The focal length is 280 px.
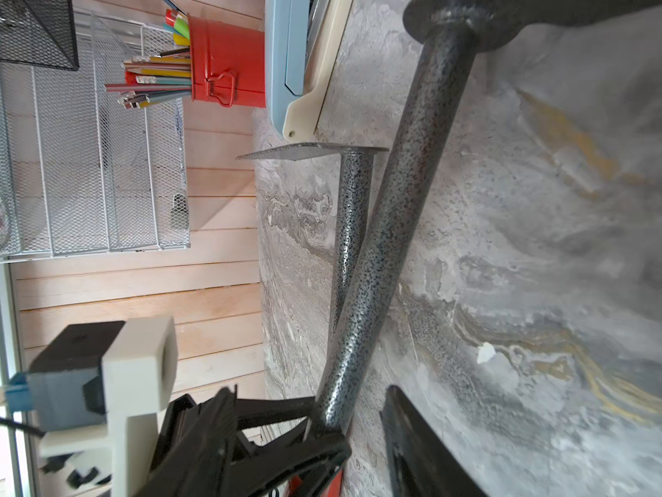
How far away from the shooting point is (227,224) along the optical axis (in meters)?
0.599

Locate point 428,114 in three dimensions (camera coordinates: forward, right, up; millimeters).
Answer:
(108, 37, 48)

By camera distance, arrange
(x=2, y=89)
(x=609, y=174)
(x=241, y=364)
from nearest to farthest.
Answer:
(x=609, y=174) → (x=2, y=89) → (x=241, y=364)

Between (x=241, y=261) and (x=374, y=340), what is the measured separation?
1.757 feet

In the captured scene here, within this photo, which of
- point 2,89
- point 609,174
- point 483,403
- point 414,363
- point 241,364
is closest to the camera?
point 609,174

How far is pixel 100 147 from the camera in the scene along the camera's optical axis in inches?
16.81

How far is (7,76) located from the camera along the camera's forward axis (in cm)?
39.6

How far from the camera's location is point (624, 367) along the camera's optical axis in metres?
0.101

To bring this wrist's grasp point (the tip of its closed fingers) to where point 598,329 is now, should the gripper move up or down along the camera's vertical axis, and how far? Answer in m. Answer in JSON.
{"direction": "up", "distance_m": 0.023}

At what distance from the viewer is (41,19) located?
0.879 ft

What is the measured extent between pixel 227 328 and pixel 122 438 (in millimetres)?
547

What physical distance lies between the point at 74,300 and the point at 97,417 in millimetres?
554

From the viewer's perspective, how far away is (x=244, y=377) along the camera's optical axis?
644 mm

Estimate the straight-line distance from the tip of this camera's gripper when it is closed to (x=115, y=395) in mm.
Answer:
75

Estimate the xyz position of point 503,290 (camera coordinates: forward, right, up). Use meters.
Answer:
(0.135, 0.079, -0.018)

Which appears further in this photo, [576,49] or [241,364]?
[241,364]

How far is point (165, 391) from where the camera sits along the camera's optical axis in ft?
0.365

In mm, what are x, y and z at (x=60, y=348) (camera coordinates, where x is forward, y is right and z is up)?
(102, -107, -37)

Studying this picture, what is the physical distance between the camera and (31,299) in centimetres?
46.0

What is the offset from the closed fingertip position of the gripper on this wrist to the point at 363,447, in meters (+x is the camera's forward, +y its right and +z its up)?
(0.162, 0.035, -0.119)

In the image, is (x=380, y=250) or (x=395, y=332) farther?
(x=395, y=332)

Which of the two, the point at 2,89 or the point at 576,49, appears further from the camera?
the point at 2,89

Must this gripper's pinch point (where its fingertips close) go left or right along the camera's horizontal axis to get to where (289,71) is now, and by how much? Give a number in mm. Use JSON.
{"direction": "left", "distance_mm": 32}

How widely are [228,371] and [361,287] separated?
61.1 centimetres

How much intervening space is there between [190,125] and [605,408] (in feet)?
2.149

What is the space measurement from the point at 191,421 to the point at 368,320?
0.109 m

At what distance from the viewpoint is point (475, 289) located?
0.482ft
